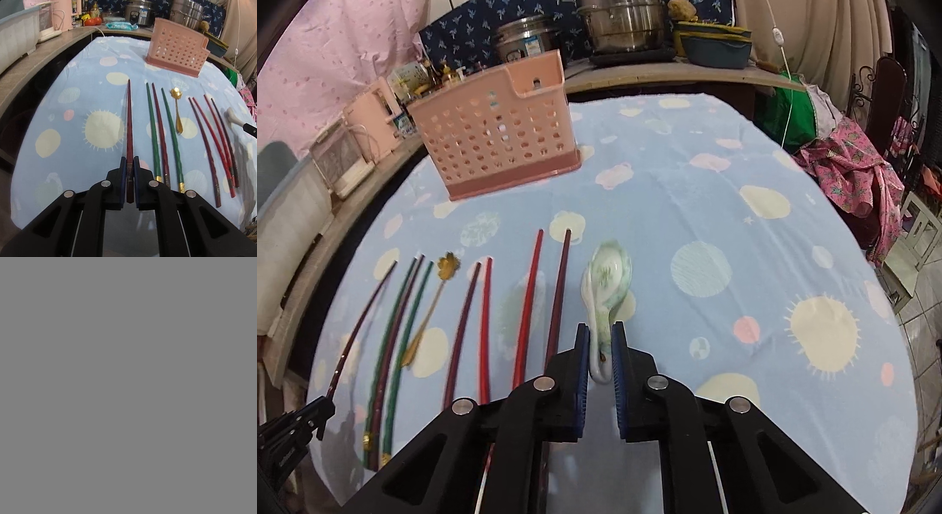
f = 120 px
More than 5.8 cm between the camera and pixel <70, 173>? Reply YES or NO.
=> YES
how far away is the dark red chopstick seen at <129, 126> from the camera in this shot
Roughly is fine. Reply in plain English.
=> The image puts the dark red chopstick seen at <129, 126> at a depth of 18 cm.
Can you tell if the blue patterned cloth seen at <94, 102> is more than 10 cm away from the camera? Reply YES or NO.
=> YES
